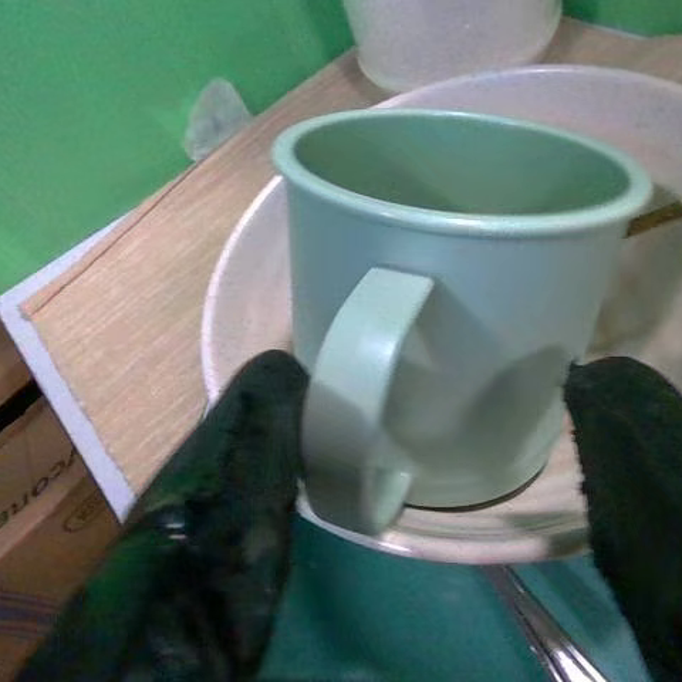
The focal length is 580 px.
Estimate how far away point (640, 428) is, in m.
0.074
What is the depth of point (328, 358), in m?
0.089
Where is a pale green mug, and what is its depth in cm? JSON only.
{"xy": [455, 237], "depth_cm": 9.8}
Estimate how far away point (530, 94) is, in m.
0.188
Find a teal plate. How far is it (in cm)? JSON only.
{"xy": [367, 614], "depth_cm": 15.8}
